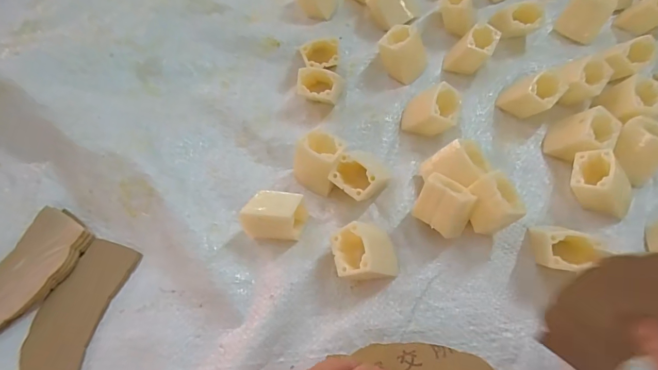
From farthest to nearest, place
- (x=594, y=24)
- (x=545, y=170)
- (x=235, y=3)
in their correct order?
(x=235, y=3)
(x=594, y=24)
(x=545, y=170)

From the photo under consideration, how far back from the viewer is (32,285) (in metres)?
0.296

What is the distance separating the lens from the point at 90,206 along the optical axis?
32.8 cm

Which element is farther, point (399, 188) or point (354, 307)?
point (399, 188)

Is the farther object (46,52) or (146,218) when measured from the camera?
(46,52)

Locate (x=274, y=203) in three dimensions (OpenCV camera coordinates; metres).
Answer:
(-0.039, 0.013, 0.291)

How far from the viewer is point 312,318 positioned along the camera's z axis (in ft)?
0.941

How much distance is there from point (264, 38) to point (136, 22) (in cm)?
12.2

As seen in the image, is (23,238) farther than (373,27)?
No

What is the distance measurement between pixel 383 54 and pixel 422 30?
7.1 centimetres

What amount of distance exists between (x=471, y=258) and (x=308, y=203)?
130 millimetres

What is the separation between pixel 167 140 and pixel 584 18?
0.401 metres

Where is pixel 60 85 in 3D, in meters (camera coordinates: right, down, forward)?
(-0.226, -0.083, 0.343)

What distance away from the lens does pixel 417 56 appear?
0.375 metres

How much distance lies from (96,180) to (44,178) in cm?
5.8

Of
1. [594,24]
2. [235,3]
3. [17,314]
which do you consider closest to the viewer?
[17,314]

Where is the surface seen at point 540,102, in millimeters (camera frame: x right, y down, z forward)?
(172, -67, 332)

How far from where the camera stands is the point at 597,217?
0.307 metres

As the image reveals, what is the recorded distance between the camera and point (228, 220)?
1.058 ft

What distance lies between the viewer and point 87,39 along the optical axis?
0.375m

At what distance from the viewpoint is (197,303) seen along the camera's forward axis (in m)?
0.294

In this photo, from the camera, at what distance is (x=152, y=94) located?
0.363 meters

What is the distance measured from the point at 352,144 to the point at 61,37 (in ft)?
0.931
